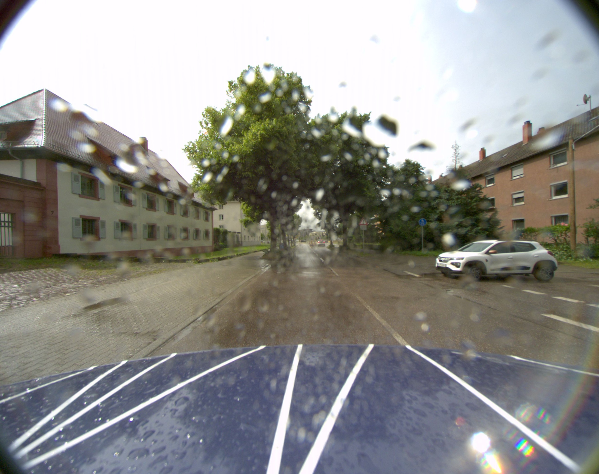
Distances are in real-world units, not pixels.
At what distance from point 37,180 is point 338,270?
60.3 feet

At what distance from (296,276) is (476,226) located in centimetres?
1824

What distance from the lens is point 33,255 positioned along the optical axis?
1207 centimetres

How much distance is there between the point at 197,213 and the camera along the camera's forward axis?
101ft

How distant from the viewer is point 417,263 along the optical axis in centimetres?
1354

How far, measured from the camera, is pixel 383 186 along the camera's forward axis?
2582 centimetres

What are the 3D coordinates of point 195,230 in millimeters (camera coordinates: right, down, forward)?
(-14782, -1285, 29615)

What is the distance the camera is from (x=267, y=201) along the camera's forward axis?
61.0 feet

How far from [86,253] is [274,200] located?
14.2 meters

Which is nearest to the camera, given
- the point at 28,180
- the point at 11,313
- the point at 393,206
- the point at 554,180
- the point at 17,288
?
the point at 11,313

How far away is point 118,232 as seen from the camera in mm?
17333

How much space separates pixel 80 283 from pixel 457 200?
911 inches

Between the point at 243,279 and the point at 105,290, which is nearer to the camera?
the point at 105,290

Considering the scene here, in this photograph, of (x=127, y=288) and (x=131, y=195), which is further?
(x=131, y=195)

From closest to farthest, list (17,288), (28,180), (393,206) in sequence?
(17,288) < (28,180) < (393,206)

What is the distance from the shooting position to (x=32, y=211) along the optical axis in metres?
12.1

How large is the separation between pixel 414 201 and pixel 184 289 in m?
22.2

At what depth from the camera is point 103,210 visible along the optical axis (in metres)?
16.1

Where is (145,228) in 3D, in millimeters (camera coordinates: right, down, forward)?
(-14966, -1021, 20293)

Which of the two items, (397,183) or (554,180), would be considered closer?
(554,180)

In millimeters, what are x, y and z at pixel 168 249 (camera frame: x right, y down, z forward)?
(-14866, 1158, 23617)

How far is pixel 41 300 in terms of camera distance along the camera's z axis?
537cm

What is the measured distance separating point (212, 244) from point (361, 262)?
28.1 metres
